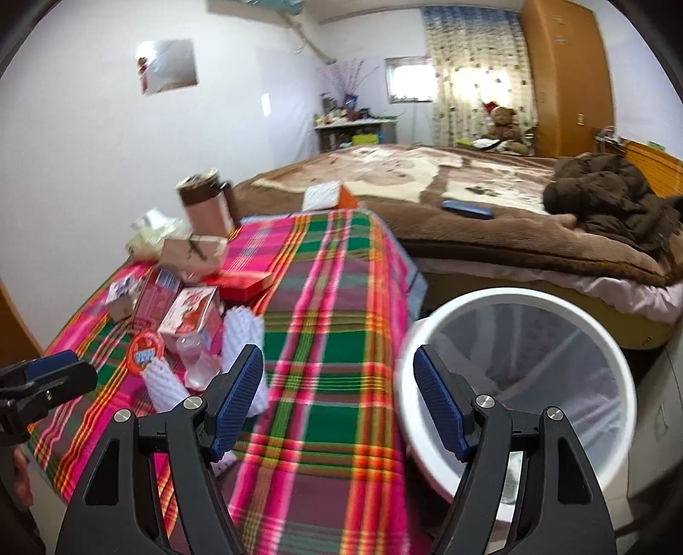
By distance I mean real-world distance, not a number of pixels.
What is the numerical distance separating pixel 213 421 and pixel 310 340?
0.170m

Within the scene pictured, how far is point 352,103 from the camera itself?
228.2 centimetres

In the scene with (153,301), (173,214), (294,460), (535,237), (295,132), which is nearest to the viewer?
(294,460)

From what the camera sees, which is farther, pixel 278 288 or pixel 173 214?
pixel 173 214

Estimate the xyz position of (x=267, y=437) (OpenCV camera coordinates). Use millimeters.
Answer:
(-47, 108, 160)

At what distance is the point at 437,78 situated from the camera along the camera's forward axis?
5.742 ft

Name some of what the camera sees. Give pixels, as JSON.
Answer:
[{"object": "clear liner", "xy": [534, 384]}]

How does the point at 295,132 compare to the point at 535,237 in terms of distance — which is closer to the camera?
the point at 535,237

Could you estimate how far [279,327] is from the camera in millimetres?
256

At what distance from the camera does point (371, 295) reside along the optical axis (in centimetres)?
27.8

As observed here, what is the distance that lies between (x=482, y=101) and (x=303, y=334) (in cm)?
264.3

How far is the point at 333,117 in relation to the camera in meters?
2.248

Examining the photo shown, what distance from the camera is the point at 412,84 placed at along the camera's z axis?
196.7 centimetres

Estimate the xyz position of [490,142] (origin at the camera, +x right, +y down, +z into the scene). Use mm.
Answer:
(1347, -1228, 1745)

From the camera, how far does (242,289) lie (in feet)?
0.876

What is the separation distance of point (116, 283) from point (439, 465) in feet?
1.542

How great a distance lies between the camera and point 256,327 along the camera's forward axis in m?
0.236

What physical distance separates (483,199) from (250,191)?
2.527 feet
